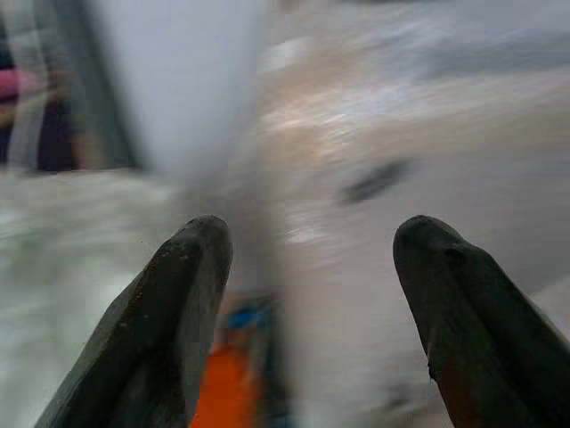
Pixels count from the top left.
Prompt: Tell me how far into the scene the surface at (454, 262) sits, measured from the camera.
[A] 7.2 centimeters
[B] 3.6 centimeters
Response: [A] 7.2 centimeters

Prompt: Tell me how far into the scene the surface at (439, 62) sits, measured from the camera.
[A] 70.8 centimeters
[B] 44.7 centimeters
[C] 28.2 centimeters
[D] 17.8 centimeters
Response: [C] 28.2 centimeters

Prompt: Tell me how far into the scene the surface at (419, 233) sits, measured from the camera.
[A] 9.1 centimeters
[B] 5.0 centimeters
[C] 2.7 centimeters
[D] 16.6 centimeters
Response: [A] 9.1 centimeters

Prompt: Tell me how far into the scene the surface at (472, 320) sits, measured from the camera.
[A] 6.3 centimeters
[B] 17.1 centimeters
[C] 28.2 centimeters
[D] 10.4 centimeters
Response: [A] 6.3 centimeters

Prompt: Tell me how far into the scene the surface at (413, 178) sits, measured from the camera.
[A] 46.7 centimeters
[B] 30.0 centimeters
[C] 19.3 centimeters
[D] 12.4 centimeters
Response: [B] 30.0 centimeters

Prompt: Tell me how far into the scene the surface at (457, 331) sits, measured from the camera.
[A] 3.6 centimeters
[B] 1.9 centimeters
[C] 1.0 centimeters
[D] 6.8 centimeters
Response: [D] 6.8 centimeters

